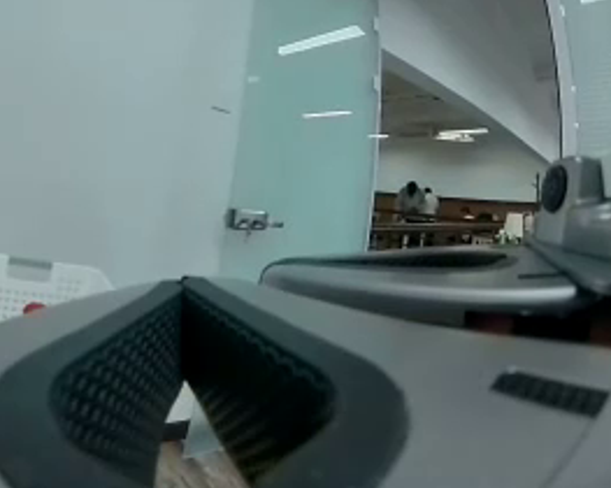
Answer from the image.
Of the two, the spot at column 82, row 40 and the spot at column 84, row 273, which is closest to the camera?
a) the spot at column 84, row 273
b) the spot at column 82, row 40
a
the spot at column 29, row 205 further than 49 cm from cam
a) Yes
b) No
a
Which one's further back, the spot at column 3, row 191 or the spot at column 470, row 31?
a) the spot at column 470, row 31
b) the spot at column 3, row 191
a
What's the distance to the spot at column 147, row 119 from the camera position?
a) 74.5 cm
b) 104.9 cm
b
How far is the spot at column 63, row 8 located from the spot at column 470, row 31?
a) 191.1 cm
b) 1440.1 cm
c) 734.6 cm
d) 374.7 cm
d
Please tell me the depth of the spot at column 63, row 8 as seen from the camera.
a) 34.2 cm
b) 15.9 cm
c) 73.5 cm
c
